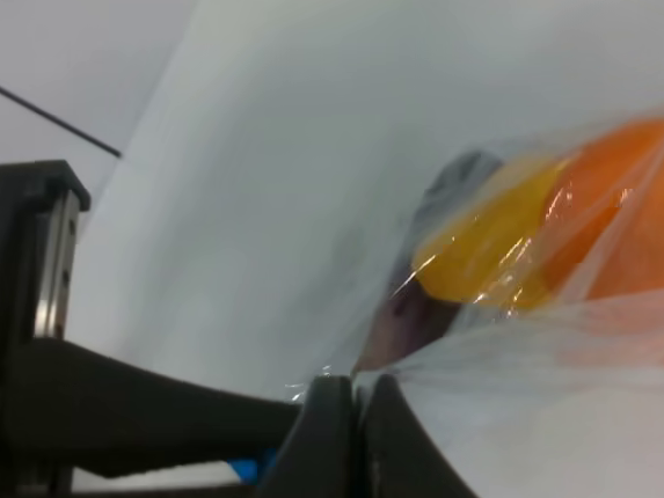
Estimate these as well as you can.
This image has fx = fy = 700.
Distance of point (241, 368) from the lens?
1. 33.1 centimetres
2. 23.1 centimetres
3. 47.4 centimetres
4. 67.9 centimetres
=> 3
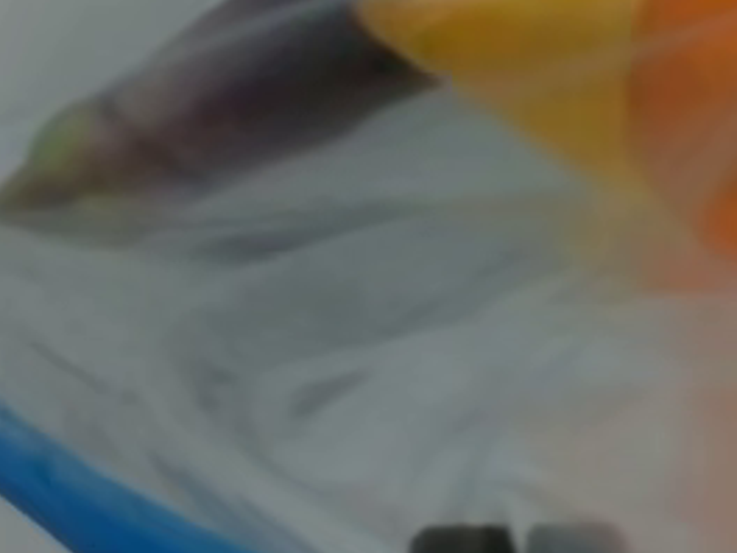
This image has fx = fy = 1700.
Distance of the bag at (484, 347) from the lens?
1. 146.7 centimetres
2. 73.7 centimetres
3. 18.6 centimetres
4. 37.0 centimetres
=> 4
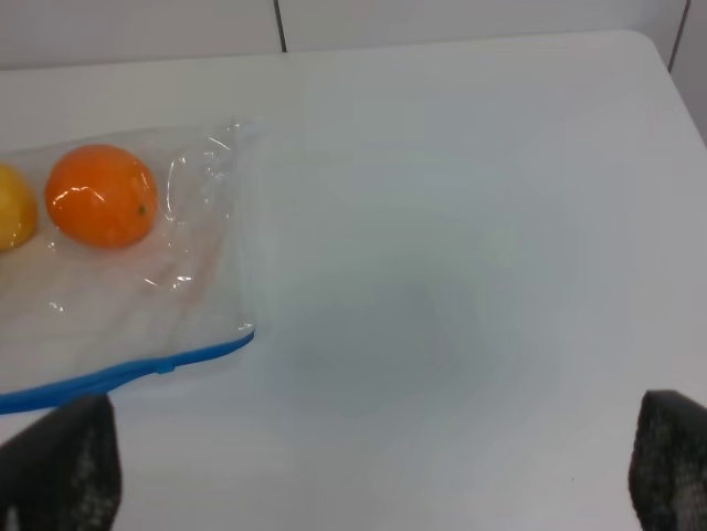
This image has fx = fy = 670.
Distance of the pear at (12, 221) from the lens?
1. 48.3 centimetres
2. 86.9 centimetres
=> 1
